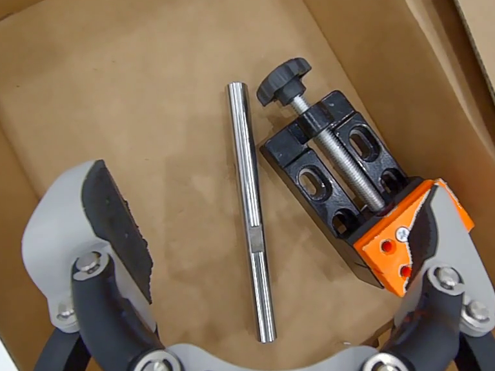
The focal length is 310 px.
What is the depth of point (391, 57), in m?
0.167
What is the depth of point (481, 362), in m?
0.071
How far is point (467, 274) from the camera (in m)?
0.087
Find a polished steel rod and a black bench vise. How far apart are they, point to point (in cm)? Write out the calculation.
Polished steel rod: at (252, 206), depth ≈ 17.8 cm
Black bench vise: at (332, 168), depth ≈ 18.5 cm
Difference across the image ≈ 5.3 cm
Depth difference = 18.5 − 17.8 = 0.7 cm
Total distance = √(difference across the image² + depth difference²) = √(5.3² + 0.7²) = 5.3 cm
